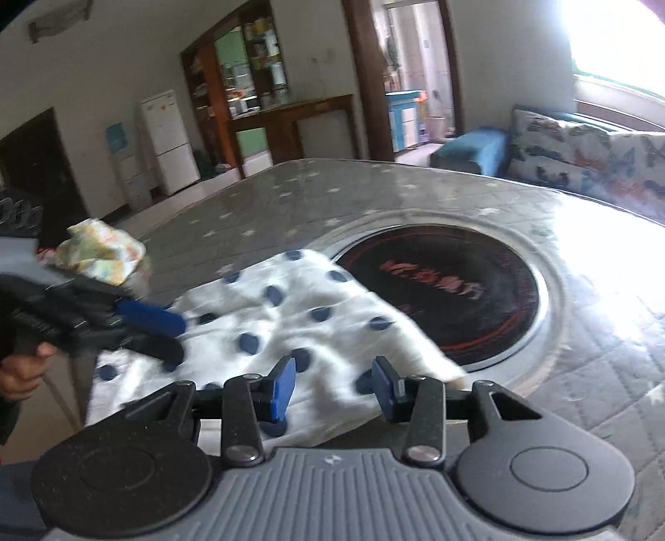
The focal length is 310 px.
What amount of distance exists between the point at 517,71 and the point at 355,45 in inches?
48.28

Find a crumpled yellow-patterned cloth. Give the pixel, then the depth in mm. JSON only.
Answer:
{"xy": [100, 254], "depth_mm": 392}

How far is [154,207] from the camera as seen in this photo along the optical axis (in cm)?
347.6

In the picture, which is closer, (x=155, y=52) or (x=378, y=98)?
(x=378, y=98)

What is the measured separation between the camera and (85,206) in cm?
299.4

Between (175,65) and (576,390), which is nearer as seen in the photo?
(576,390)

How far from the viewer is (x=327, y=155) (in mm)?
2658

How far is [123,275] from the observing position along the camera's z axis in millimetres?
413

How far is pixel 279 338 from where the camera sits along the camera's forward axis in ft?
0.760

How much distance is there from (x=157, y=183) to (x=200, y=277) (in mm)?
4179

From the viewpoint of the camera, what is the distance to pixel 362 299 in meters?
0.248

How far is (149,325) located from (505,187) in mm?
548

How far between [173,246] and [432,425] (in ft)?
1.742

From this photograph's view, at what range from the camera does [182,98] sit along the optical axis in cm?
342.1

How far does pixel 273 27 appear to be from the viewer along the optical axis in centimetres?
210.0

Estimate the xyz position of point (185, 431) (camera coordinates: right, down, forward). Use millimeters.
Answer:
(-37, 35, 65)

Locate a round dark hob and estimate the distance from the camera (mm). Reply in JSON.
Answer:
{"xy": [457, 291], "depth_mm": 281}

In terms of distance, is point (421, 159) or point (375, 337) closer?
point (375, 337)

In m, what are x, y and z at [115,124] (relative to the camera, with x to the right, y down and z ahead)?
(-2.878, -2.192, 2.896)
